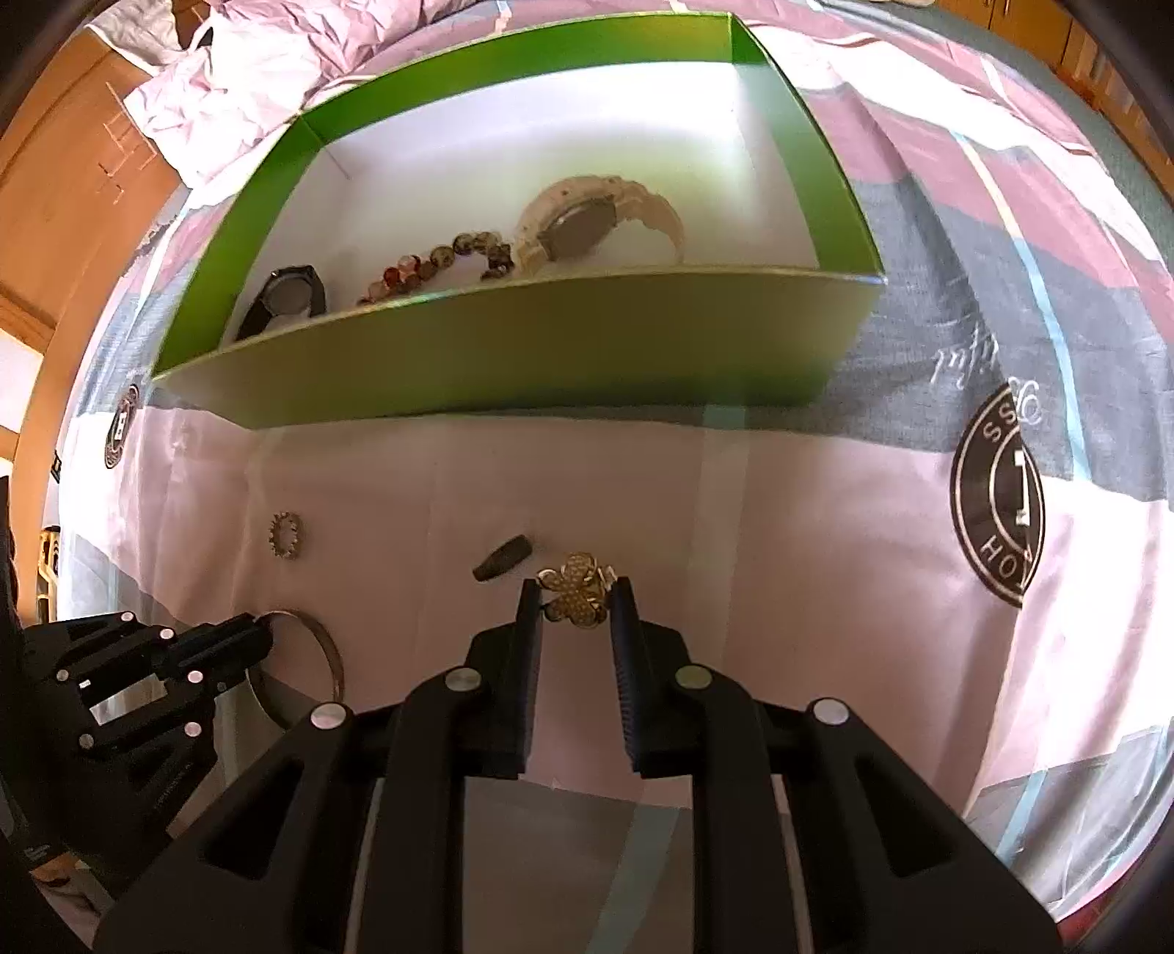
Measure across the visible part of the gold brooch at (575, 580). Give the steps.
Physical size ~ 1.9 cm
Endpoints: (567, 619), (582, 553)
Apparent size = sqrt((582 - 567)**2 + (619 - 553)**2) = 68 px
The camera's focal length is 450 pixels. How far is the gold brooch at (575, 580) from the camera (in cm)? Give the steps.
Depth = focal length * physical size / apparent size = 450 * 1.9 / 68 = 12.6 cm
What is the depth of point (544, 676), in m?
0.141
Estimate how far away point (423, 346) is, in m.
0.121
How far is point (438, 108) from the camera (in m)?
0.197
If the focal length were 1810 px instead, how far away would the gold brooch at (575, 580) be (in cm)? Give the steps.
Depth = focal length * physical size / apparent size = 1810 * 1.9 / 68 = 50.6 cm
